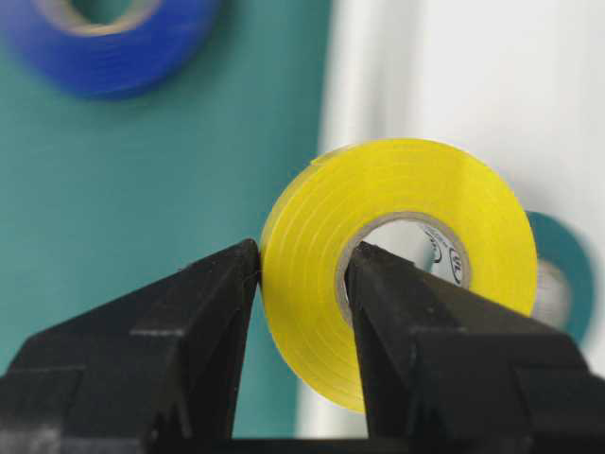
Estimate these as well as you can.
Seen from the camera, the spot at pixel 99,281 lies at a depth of 23 cm.
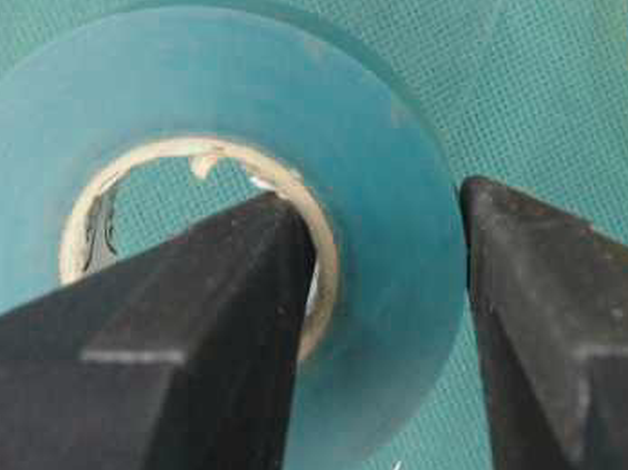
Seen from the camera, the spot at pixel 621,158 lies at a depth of 23 cm.
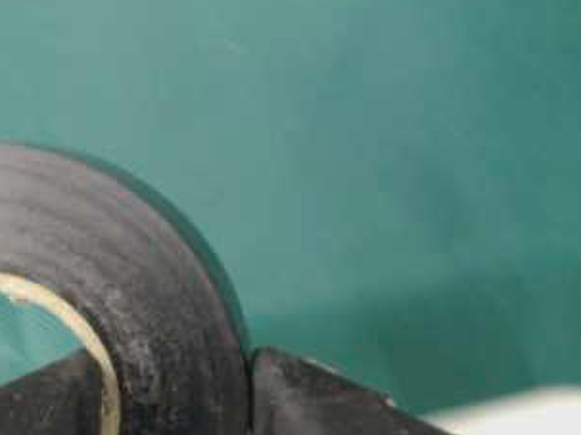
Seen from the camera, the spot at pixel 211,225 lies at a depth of 27 cm.
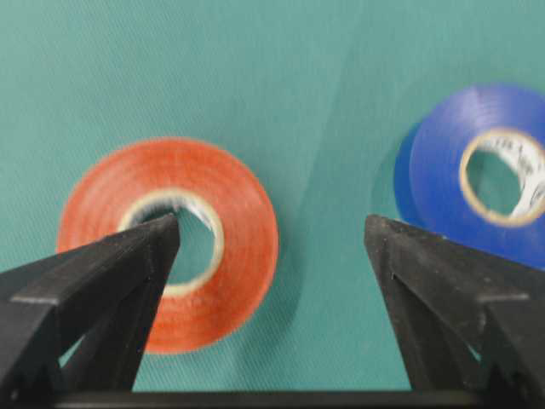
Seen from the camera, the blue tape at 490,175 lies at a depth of 22 cm.
